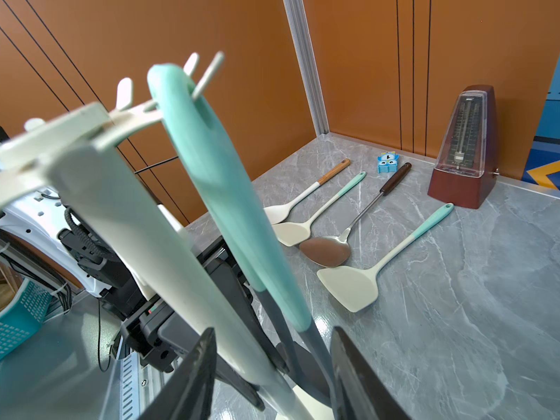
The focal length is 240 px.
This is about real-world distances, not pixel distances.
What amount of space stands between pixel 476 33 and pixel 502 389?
53.0cm

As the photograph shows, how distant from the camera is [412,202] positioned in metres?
0.54

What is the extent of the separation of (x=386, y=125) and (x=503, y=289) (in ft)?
1.62

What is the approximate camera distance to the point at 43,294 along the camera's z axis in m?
0.69

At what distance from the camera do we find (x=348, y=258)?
1.605ft

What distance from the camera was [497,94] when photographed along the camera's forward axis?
461 millimetres

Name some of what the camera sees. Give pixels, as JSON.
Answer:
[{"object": "mint-handled spatula", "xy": [228, 182]}]

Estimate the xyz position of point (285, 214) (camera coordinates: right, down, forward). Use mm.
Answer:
(12, 11, 639)

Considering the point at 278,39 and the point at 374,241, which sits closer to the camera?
the point at 374,241

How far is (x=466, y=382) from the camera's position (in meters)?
0.30

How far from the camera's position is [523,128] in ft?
1.50

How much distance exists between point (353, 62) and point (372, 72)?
69mm

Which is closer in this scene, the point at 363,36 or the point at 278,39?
the point at 363,36

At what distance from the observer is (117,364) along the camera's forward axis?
0.49 metres

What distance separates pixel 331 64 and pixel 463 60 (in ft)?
1.26

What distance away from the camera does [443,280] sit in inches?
15.67

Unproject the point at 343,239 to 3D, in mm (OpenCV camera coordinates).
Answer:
(139, 59, 523)

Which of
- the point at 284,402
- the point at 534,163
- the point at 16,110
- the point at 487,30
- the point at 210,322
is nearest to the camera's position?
the point at 210,322
